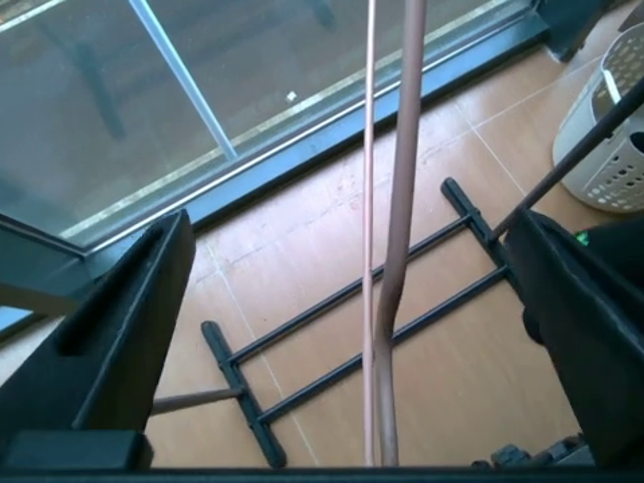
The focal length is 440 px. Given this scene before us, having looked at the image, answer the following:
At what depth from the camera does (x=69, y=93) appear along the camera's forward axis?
77.9 cm

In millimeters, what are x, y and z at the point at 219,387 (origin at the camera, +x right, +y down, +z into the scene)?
(-263, 373, 1119)

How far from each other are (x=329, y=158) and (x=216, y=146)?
329 mm

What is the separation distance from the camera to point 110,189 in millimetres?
1068

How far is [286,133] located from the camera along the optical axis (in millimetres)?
1249

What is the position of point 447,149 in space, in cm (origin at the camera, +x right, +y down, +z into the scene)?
(36.4, -26.8, 127.3)

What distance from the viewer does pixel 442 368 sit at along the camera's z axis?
43.05 inches

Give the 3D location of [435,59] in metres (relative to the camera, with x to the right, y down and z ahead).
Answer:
(0.336, -0.541, 1.297)

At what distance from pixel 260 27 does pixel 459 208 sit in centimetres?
68.1

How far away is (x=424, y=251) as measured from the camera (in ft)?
3.89

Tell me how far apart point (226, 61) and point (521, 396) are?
1.03 metres

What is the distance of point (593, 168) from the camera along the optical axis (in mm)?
1030

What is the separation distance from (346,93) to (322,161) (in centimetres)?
20.4

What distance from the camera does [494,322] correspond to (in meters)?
1.12

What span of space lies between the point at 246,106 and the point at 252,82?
0.248 feet

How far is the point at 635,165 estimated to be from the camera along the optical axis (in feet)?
3.00

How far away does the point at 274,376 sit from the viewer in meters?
1.12

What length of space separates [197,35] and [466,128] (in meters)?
0.81
